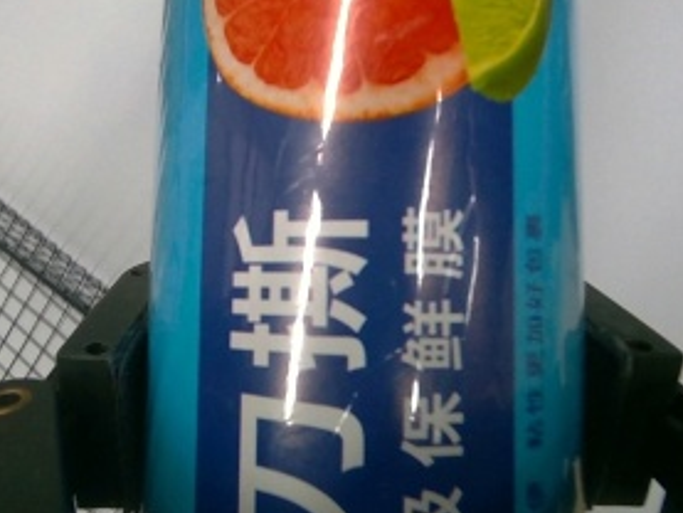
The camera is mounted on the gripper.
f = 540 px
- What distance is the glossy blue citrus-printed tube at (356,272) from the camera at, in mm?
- Around 61 mm.
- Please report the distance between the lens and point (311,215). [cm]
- The camera is 6.1 cm from point (311,215).
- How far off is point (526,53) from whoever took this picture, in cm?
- Estimated at 6.3 cm.
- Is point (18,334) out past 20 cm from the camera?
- Yes.
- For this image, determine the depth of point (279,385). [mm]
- Roughly 61 mm from the viewpoint.
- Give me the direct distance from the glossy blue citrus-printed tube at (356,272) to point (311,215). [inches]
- About 0.3 in.
